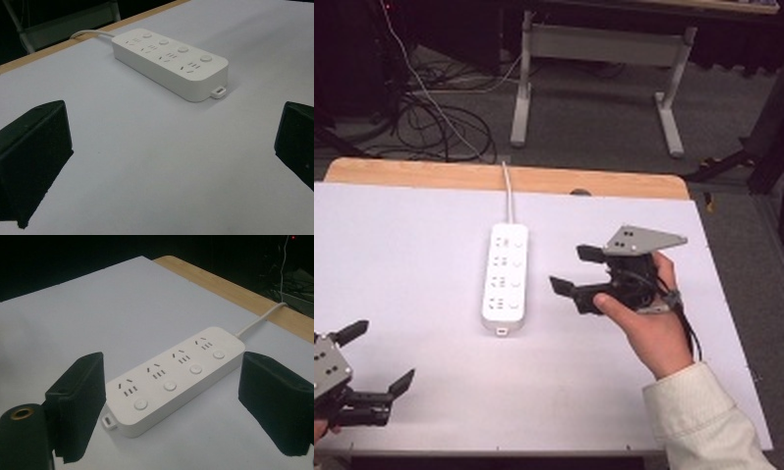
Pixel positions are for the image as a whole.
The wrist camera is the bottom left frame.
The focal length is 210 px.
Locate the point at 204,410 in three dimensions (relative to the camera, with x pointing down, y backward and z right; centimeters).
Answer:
(7.2, -26.6, 5.9)

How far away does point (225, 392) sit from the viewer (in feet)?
0.933

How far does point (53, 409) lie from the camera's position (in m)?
0.064

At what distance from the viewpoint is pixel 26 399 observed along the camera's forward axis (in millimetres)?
279

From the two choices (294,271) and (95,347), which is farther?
(294,271)

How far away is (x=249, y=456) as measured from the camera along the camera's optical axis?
227 mm

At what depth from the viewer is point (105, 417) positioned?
252 millimetres

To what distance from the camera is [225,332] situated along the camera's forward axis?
32.0 centimetres

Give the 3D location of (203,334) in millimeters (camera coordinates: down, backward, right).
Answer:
(-27, -319, 69)

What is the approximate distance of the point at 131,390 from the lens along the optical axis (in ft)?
0.826

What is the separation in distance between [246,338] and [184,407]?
0.170 m

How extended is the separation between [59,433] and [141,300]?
1.327 feet

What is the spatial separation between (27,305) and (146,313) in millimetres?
256

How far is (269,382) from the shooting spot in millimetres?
82

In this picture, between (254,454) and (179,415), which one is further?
(179,415)

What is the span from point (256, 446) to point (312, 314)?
5.401ft

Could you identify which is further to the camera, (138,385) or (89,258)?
(89,258)

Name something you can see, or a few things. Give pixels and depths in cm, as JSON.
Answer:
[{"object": "strip", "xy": [175, 377], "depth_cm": 26.4}]
